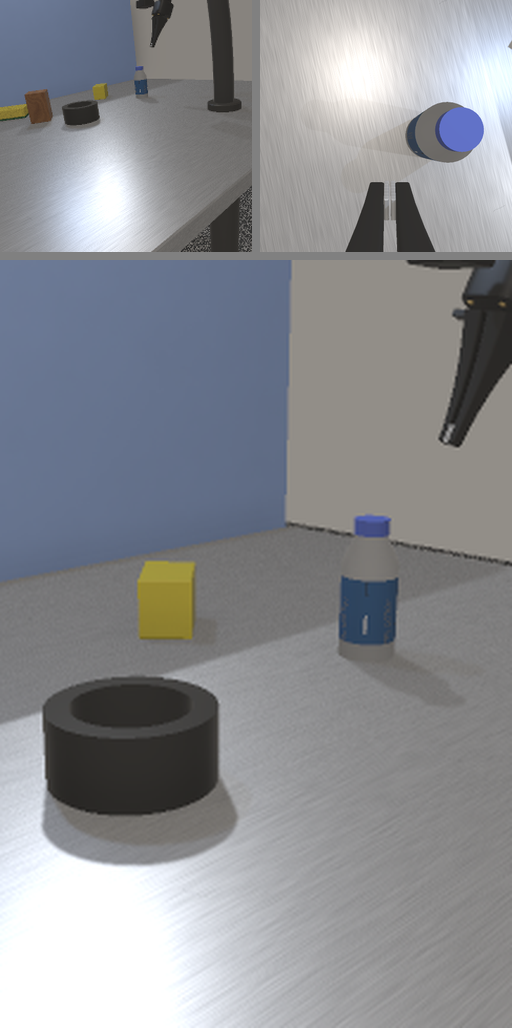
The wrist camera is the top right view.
As far as I can tell, the point at (x=446, y=210) is 31cm from the camera.
Between the point at (x=431, y=99) and the bottle near (x=445, y=133), the nearer to the camera turns out to be the bottle near (x=445, y=133).
The segment joining the point at (x=392, y=176) and the bottle near (x=445, y=133) has a length of 13cm.
As the crow flies, the point at (x=431, y=99) to the point at (x=347, y=100) is 9cm.
The direct distance between the point at (x=326, y=202) and the point at (x=311, y=110) works out to 10cm.
As the crow flies, the point at (x=446, y=210) to the point at (x=371, y=162) is 9cm.
The distance from the camera to the point at (x=371, y=162) is 31cm.
In this image, the depth of the point at (x=326, y=202) is roughly 30cm.
